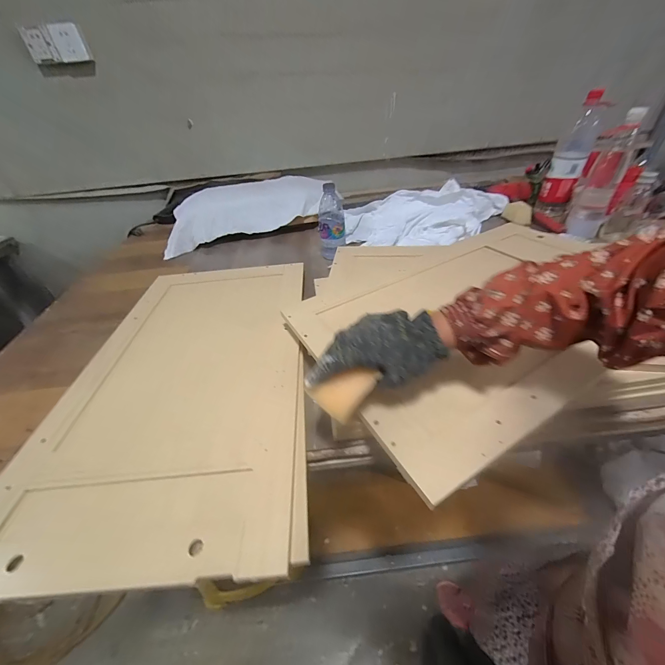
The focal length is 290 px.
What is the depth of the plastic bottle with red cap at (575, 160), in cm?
85.9
